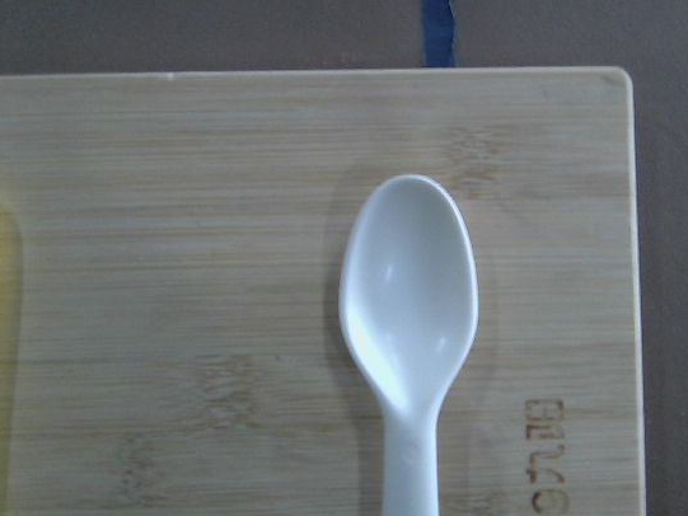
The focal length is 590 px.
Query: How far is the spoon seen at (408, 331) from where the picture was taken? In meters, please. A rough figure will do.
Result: ~0.15 m
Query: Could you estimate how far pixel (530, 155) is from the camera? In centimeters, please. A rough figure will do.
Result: ~15 cm
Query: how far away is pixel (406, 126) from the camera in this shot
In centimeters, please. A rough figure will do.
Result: ~16 cm
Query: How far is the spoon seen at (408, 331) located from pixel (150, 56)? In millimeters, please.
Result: ~103 mm
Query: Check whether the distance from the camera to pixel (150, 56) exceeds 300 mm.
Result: no
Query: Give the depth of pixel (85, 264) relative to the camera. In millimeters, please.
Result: ~154 mm
